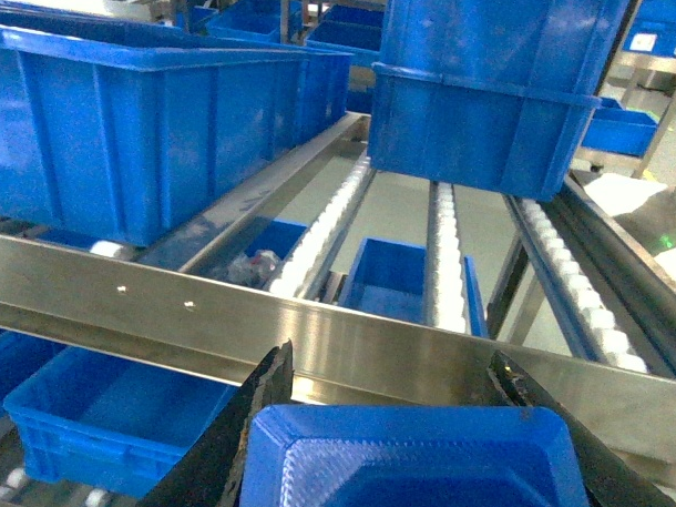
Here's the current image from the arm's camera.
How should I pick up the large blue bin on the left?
Grip it firmly by the rim and keep it level.
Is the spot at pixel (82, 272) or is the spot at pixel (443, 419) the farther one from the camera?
the spot at pixel (82, 272)
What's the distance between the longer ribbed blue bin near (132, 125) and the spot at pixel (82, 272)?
around 4.9in
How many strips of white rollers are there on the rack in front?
Three strips.
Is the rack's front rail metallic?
Yes, the front rail looks like shiny metal.
